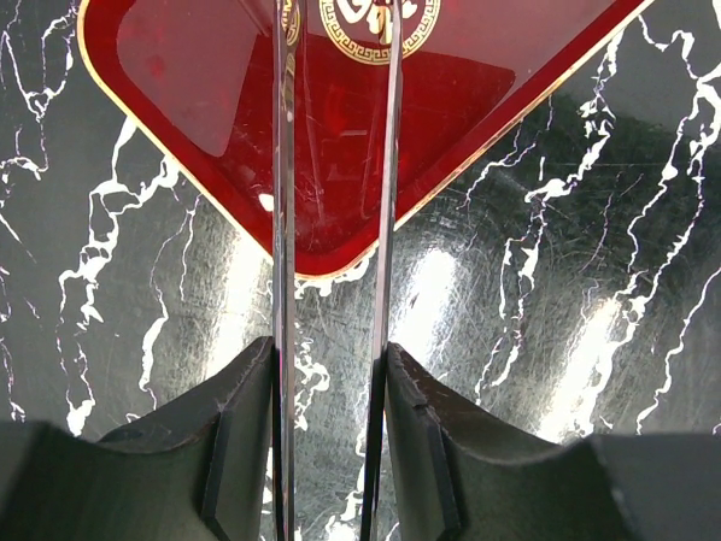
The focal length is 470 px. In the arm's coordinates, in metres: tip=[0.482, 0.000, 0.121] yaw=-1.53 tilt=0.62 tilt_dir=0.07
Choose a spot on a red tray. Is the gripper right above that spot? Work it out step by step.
Red tray: pixel (186, 65)
Spot straight below the gripper: (337, 280)
Offset right in the picture ≈ -0.074 m
Offset up in the picture ≈ 0.105 m
Picture right, in the arm's axes = (cos(yaw), sin(yaw)) = (cos(-1.53), sin(-1.53)) = (0.041, -0.999)
Picture up, in the arm's axes = (-sin(yaw), cos(yaw)) = (0.999, 0.041)
Move = offset right · picture right + offset up · picture up = -0.074 · (0.041, -0.999) + 0.105 · (0.999, 0.041) = (0.102, 0.078) m
Target = tip + move = (0.482, 0.000) + (0.102, 0.078) = (0.584, 0.078) m
Length of the move = √(0.102² + 0.078²) = 0.128 m
Lined up (within 0.02 m)? 0.128 ≥ 0.02, so no
